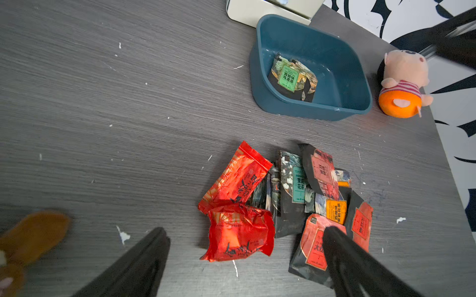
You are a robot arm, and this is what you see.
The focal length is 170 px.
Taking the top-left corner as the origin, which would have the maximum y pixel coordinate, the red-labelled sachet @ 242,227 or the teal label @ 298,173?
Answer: the red-labelled sachet
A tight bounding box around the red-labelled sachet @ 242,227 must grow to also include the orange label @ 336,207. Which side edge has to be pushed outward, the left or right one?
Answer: right
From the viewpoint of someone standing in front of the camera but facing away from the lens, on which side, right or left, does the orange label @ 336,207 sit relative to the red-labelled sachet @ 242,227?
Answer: right
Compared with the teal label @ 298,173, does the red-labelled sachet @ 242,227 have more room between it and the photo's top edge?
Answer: yes
